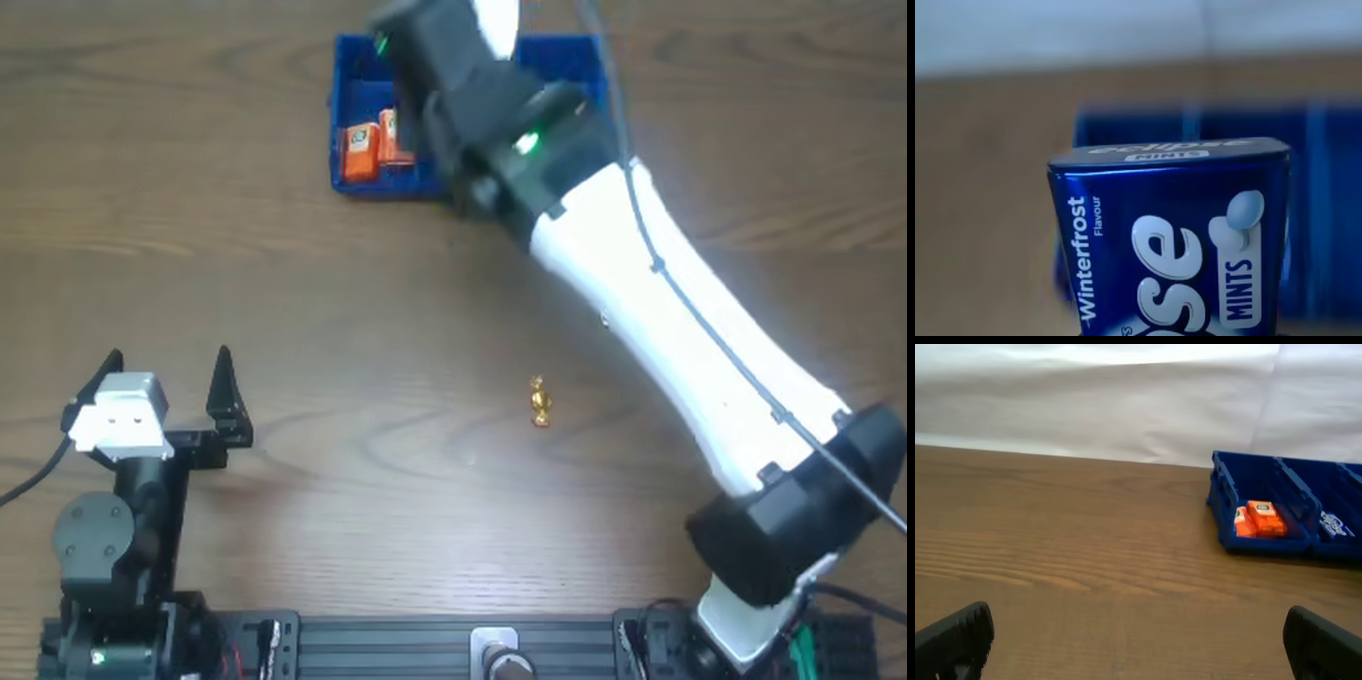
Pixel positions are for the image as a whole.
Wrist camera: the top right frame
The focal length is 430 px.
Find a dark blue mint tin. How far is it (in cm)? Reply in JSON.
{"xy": [1170, 280], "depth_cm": 6.5}
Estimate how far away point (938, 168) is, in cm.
46.9
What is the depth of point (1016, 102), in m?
0.487
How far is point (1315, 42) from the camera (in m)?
0.456
